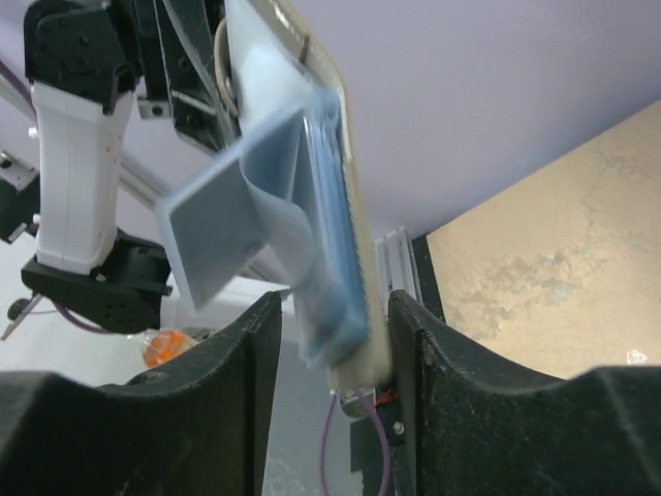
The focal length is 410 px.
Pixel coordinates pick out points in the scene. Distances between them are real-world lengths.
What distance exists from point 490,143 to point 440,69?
14.5 centimetres

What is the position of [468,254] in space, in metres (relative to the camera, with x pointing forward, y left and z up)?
(0.622, -0.201, -0.002)

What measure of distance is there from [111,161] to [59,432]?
1.179ft

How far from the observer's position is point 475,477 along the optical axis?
70 millimetres

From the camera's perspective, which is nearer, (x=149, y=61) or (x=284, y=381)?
(x=149, y=61)

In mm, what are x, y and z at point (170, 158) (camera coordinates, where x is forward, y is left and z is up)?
(679, 280, 160)

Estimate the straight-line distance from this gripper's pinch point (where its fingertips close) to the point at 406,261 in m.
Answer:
0.57

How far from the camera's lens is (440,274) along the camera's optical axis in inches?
25.10

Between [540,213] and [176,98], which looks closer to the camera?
[176,98]

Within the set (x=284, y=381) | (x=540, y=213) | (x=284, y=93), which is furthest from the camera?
(x=284, y=381)

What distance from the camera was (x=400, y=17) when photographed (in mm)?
542

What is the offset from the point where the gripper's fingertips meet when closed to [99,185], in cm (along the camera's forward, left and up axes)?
(19.7, 20.4, 7.4)

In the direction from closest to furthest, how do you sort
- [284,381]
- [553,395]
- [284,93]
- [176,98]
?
[553,395] → [284,93] → [176,98] → [284,381]

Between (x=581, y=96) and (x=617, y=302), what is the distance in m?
0.33

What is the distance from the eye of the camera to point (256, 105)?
0.515 ft

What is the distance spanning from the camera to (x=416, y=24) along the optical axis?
0.55 meters

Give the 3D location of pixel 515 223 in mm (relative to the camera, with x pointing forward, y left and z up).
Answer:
(595, -263, 44)

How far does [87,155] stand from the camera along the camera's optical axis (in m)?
0.33

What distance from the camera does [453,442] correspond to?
76mm

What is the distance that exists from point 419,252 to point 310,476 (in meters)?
0.39

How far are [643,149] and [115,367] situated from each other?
283.3cm

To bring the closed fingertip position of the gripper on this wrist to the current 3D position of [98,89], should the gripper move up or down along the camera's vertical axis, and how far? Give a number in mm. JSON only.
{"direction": "up", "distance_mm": 135}

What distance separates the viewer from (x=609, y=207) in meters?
0.51

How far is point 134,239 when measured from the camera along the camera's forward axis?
439mm

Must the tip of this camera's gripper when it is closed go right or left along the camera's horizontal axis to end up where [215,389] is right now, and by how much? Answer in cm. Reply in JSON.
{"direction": "left", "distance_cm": 2.2}

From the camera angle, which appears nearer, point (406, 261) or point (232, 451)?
point (232, 451)

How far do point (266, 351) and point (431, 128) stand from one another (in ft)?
1.91
